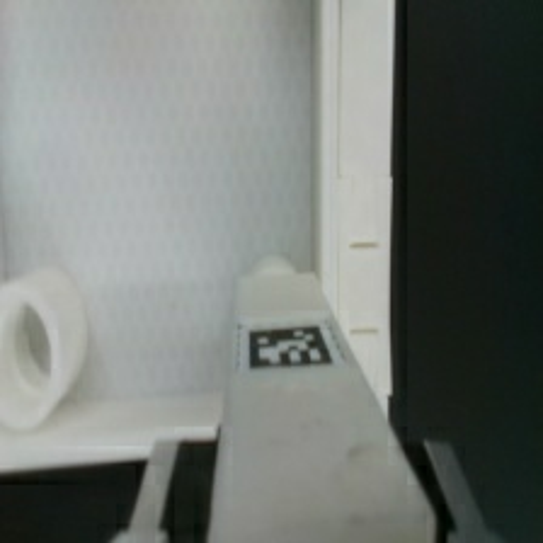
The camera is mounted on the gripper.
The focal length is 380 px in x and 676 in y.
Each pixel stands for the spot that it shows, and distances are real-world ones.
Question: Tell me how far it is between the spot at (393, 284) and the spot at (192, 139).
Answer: roughly 103 millimeters

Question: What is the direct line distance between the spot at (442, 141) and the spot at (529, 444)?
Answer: roughly 99 millimeters

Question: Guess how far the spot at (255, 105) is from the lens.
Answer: roughly 175 millimeters

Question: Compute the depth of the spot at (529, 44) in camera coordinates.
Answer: roughly 181 millimeters

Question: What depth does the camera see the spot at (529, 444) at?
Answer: roughly 196 millimeters

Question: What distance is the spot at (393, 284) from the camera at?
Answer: roughly 186 millimeters

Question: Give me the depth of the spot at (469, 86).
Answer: roughly 181 millimeters

